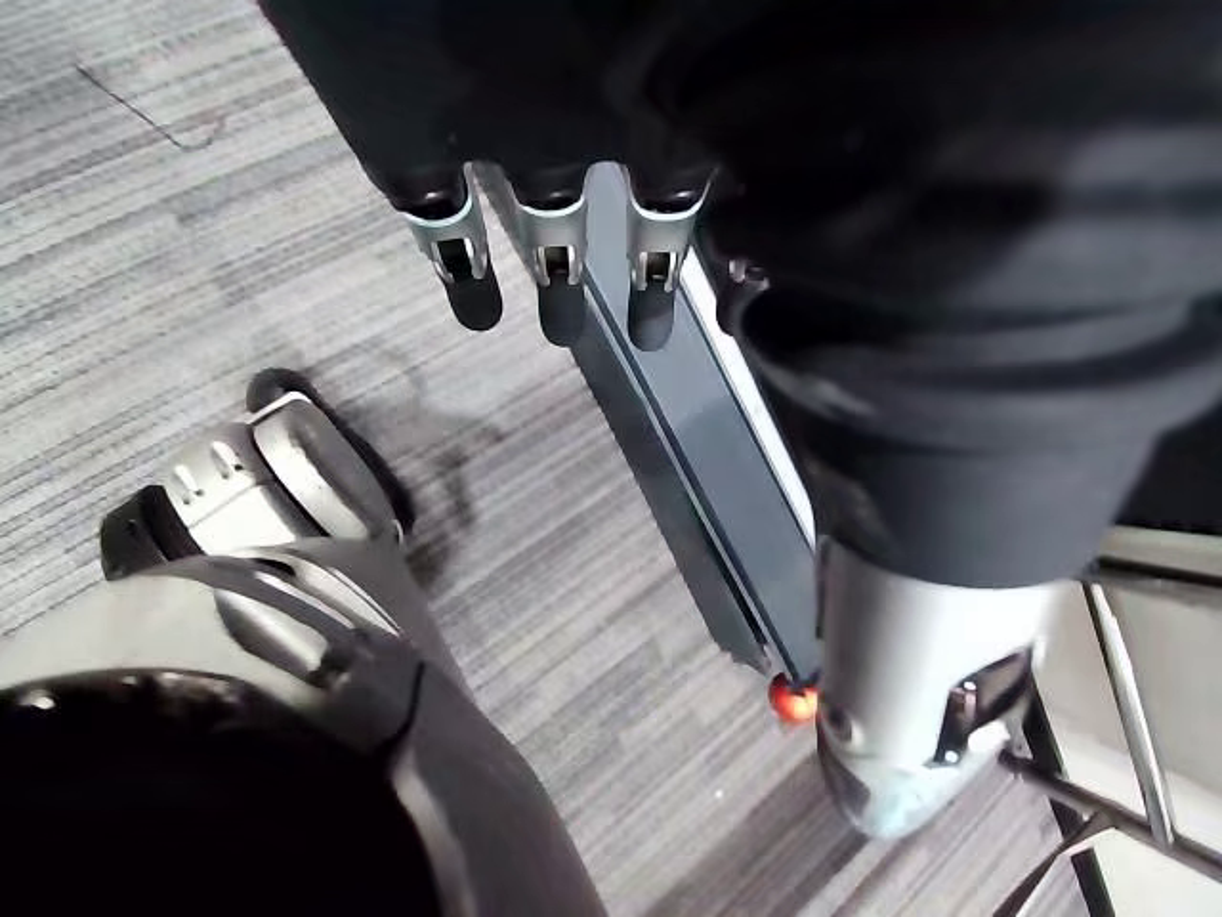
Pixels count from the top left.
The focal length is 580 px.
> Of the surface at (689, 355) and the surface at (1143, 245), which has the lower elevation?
the surface at (689, 355)
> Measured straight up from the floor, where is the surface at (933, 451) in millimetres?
558mm
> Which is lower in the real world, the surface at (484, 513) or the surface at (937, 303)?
the surface at (484, 513)
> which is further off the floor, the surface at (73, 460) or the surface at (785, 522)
the surface at (785, 522)
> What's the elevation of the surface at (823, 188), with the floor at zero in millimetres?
561mm
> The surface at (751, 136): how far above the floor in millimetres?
557mm
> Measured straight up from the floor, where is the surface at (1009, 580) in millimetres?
554mm
